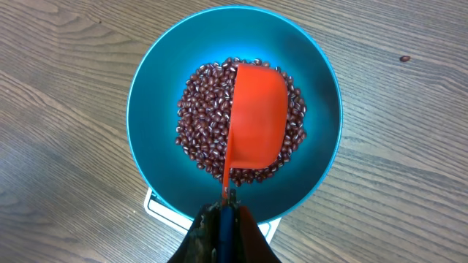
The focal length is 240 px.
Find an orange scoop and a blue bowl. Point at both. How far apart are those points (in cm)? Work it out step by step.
Orange scoop: pixel (259, 110), depth ≈ 11.9 cm
Blue bowl: pixel (244, 32), depth ≈ 20.2 cm
Difference across the image ≈ 7.4 cm
Depth difference = 20.2 - 11.9 = 8.3 cm
Distance = sqrt(difference across the image^2 + depth difference^2) = sqrt(7.4^2 + 8.3^2) = 11.1 cm
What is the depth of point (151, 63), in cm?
19.8
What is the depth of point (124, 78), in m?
0.31
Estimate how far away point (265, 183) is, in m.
0.22
